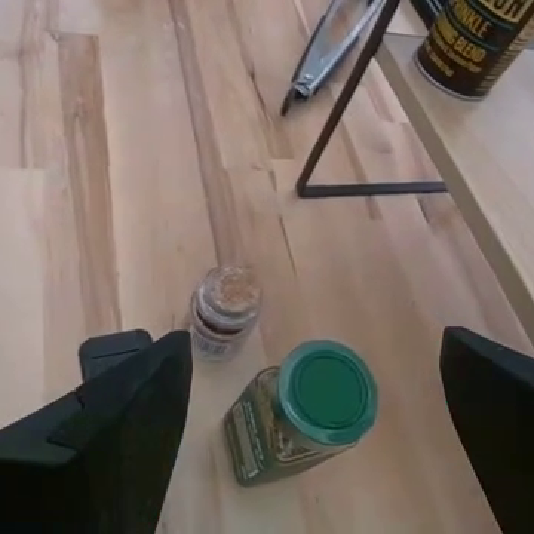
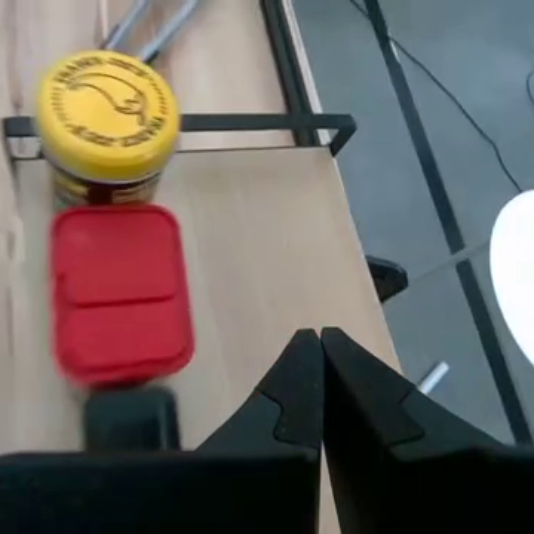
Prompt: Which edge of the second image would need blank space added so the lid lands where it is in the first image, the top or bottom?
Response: top

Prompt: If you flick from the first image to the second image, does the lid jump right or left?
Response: left

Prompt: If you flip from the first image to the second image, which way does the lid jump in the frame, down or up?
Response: up

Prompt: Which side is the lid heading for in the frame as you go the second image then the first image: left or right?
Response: right

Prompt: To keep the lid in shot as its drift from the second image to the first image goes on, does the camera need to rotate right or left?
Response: right

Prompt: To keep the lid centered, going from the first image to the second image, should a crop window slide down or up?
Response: up

